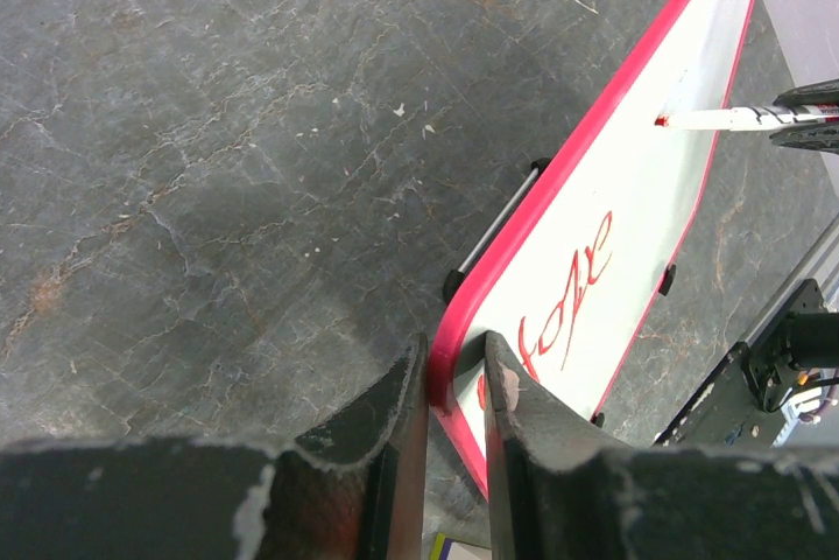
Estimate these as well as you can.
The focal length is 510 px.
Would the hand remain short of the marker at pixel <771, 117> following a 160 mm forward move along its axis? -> No
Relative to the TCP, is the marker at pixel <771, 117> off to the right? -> Yes
